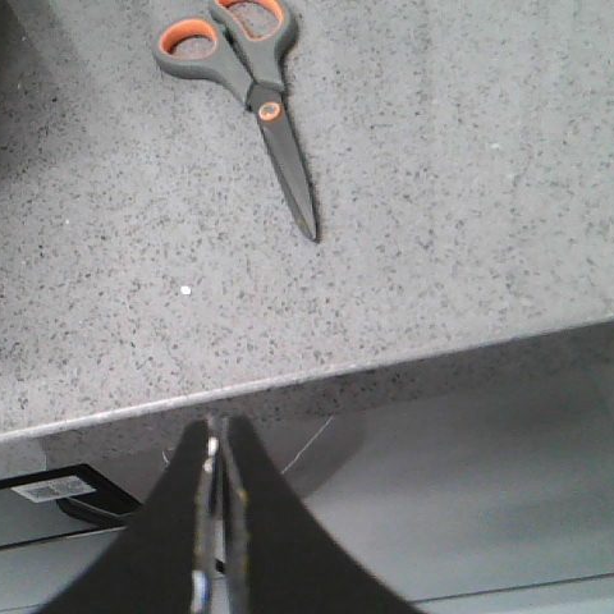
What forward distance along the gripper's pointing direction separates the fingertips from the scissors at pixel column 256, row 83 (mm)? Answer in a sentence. The axial distance from the jaws to the scissors at pixel column 256, row 83 is 244mm.
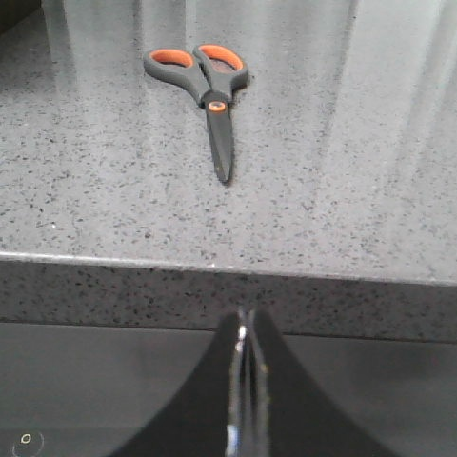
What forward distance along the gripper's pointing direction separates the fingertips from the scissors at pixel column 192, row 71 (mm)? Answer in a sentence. The axial distance from the jaws to the scissors at pixel column 192, row 71 is 264mm.
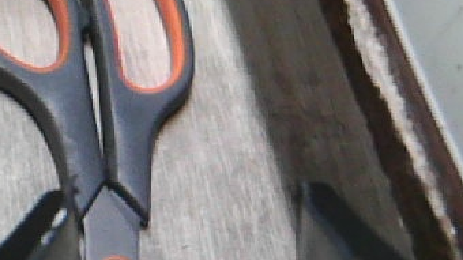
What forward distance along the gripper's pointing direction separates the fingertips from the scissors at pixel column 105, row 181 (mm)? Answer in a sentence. The axial distance from the jaws to the scissors at pixel column 105, row 181 is 69mm.
